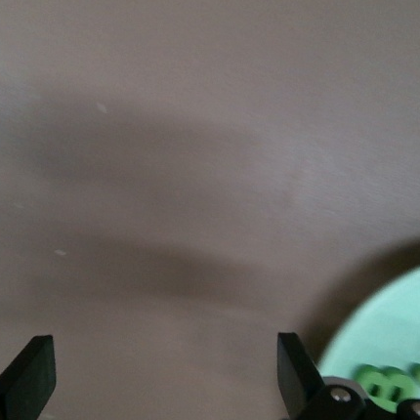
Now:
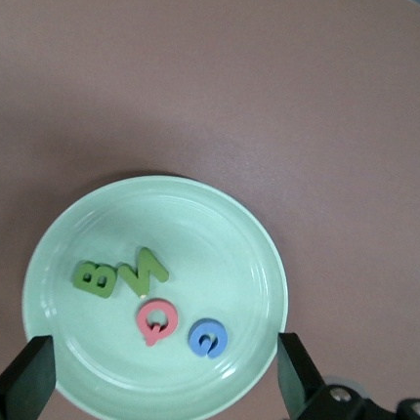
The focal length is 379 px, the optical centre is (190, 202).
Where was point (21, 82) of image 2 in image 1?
[261, 138]
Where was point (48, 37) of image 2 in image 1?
[292, 73]
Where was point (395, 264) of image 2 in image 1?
out of view
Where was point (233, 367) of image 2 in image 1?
out of view
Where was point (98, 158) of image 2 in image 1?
[370, 226]
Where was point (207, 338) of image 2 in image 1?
out of view
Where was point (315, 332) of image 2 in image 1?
out of view
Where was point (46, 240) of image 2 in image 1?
[330, 352]
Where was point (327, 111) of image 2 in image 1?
out of view
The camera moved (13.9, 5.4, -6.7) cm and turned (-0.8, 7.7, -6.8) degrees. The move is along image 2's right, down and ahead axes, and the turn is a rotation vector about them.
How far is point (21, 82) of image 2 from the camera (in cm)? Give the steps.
Match in image 1: (261, 138)
Lens distortion: small
Corrected for the turn = (261, 138) rotated by (0.8, -7.7, 6.8) degrees = (217, 139)
Parallax in x = 217 − 21 = 196 px
Pixels from centre = 217 − 190 = 27 px
Depth = (focal length × move right − pixels from centre × move ahead) / parallax = (379 × 13.9 − 27 × (-6.7)) / 196 = (5268.1 − (-180.9)) / 196 = 5449 / 196 = 27.8 cm
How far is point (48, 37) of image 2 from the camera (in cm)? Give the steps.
Match in image 1: (292, 73)
Lens distortion: small
Corrected for the turn = (292, 73) rotated by (0.8, -7.7, 6.8) degrees = (254, 81)
Parallax in x = 254 − 48 = 206 px
Pixels from centre = 254 − 190 = 64 px
Depth = (focal length × move right − pixels from centre × move ahead) / parallax = (379 × 13.9 − 64 × (-6.7)) / 206 = (5268.1 − (-428.8)) / 206 = 5696.9 / 206 = 27.7 cm
